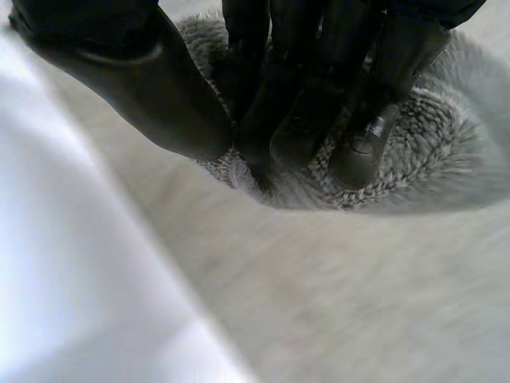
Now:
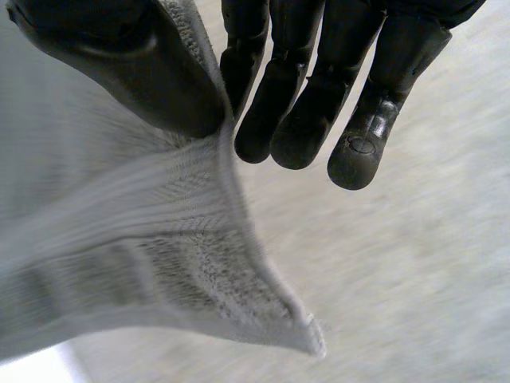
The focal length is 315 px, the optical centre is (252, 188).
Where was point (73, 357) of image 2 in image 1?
[219, 322]
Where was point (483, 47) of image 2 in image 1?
out of view
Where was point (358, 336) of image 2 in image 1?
[502, 292]
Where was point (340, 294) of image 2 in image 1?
[474, 250]
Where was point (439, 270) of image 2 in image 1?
out of view
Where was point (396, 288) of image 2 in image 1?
out of view
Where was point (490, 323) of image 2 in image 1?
out of view
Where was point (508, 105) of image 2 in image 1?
out of view
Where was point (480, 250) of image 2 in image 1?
out of view
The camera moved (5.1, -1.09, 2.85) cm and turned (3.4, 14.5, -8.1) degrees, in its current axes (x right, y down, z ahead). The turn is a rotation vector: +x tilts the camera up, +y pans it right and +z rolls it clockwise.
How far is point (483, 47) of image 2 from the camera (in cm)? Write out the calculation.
In image 1: out of view, so can't triangulate
Estimated depth ≈ 58.5 cm
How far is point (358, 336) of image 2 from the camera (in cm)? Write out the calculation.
In image 1: (502, 292)
Lens distortion: small
Corrected for the turn = (502, 292) rotated by (-3.4, -14.5, 8.1) degrees = (381, 322)
Parallax in x = 381 - 358 = 23 px
Pixels from centre = 381 - 252 = 129 px
Depth = (focal length · move right - pixels from centre · move ahead) / parallax = (315 · 5.1 - 129 · 2.85) / 23 = (1606.5 - 367.65) / 23 = 1238.85 / 23 = 53.9 cm
